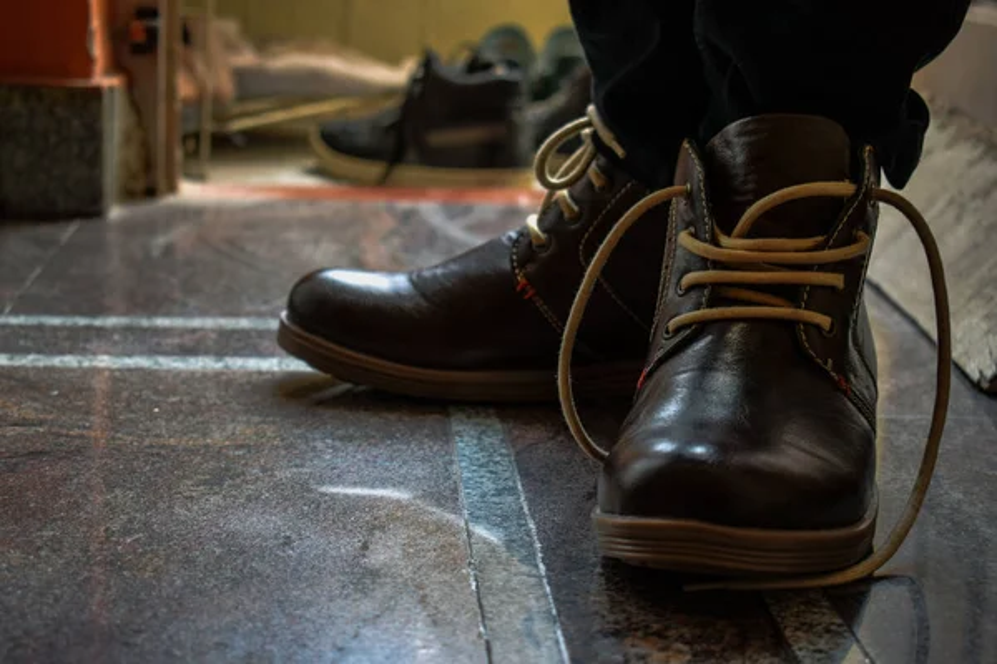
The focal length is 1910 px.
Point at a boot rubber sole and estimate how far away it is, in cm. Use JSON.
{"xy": [451, 379], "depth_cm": 91.0}
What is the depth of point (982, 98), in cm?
114.4
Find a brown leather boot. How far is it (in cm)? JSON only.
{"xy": [760, 366], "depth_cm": 73.0}
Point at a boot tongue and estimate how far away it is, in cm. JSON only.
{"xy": [775, 170], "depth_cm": 74.7}
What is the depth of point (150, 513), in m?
0.756
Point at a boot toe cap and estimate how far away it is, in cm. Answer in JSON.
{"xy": [735, 482], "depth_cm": 68.4}
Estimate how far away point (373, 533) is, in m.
0.746
